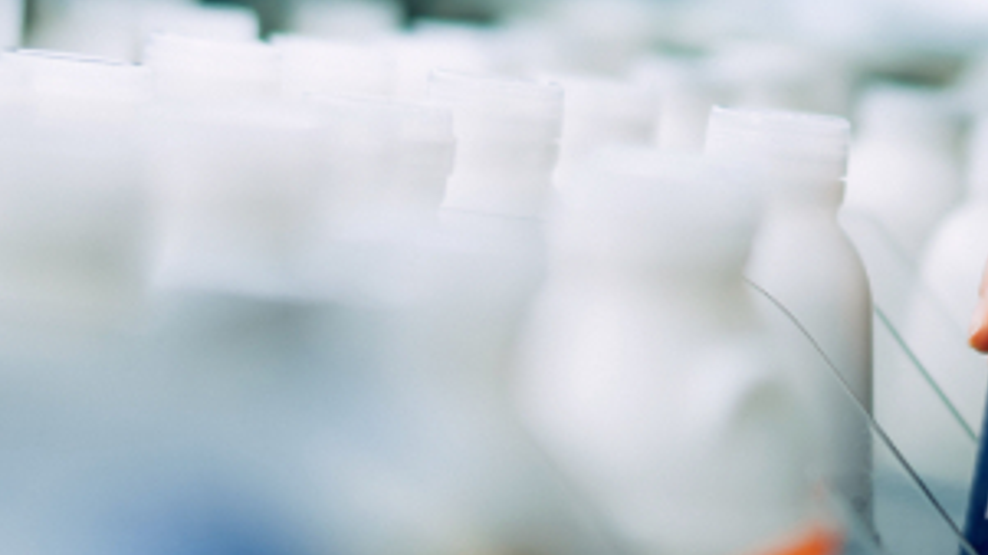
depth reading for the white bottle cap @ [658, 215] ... 20.2 inches.
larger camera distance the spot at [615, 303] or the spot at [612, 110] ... The spot at [612, 110].
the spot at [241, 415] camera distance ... 17.9 inches.
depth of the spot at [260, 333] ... 18.5 inches.
